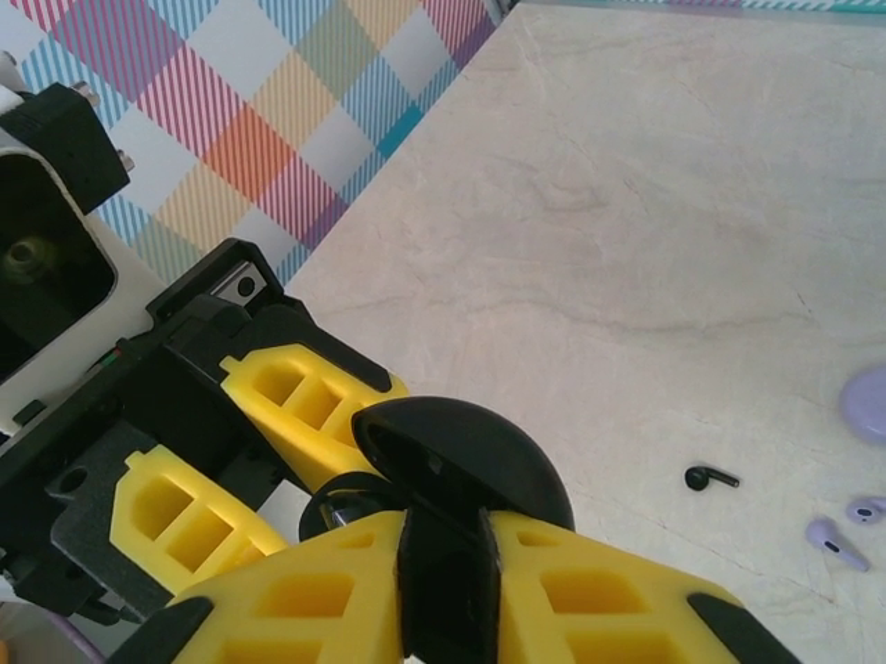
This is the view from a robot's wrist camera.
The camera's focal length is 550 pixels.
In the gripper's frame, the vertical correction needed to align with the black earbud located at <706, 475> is 17.8 cm down.
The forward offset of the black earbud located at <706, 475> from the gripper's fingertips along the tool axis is 22.3 cm.
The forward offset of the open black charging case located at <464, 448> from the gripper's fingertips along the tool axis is 0.6 cm.
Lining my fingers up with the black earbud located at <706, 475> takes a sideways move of 18.3 cm right.
